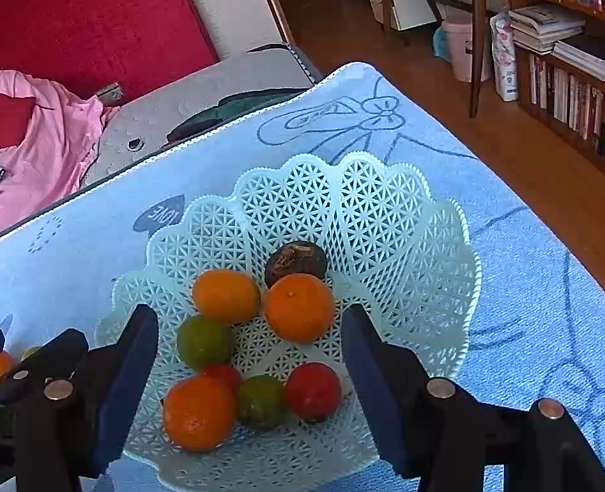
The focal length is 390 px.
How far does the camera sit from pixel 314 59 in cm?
275.4

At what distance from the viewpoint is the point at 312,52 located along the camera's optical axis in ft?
9.514

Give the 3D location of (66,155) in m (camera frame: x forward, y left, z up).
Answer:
(1.442, 1.009, 0.382)

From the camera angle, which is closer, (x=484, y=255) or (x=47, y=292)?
(x=484, y=255)

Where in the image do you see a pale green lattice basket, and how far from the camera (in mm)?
[314, 185], 267 mm

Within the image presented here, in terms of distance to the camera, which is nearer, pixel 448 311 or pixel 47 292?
pixel 448 311

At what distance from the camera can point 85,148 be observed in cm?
162.4

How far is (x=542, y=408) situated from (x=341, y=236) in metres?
0.193

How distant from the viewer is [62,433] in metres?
0.063

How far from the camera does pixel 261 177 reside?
275mm

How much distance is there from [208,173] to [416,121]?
22.6 centimetres

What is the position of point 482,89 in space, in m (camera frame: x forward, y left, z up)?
(1.737, -0.942, 0.759)

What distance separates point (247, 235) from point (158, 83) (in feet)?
9.481

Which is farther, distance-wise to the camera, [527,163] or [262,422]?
[527,163]

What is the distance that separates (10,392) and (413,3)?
2.863 meters

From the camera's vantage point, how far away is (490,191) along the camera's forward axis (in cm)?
27.0

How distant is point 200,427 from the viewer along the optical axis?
0.159m

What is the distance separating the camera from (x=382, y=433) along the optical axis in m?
0.085
